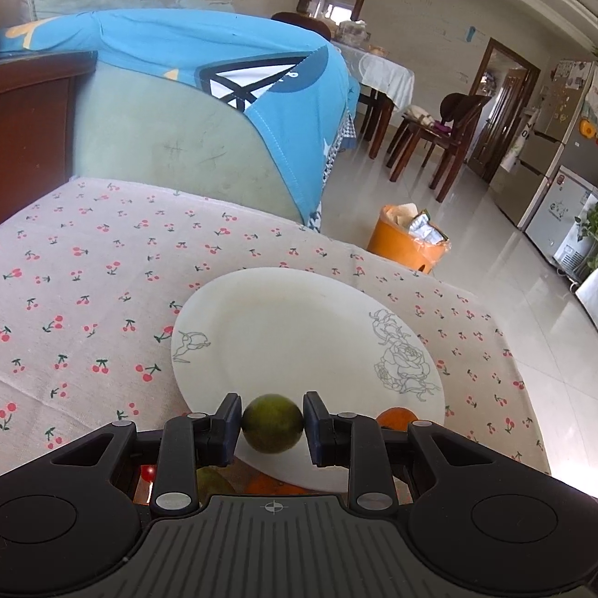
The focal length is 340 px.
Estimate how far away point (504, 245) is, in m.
1.988
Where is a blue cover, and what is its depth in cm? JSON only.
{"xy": [275, 71], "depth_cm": 28.2}
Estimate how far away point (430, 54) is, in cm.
302.5
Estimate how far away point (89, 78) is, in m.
0.301
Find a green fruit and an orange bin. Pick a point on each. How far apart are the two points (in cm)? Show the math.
Green fruit: pixel (270, 420), depth ≈ 13.4 cm
Orange bin: pixel (390, 241), depth ≈ 77.5 cm
Offset in the image plane ≈ 35.6 cm
Depth offset = 77.5 − 13.4 = 64.1 cm
Straight-line distance = √(offset in the image plane² + depth offset²) = √(35.6² + 64.1²) = 73.3 cm
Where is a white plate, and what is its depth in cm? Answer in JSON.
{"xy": [260, 330], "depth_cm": 25.9}
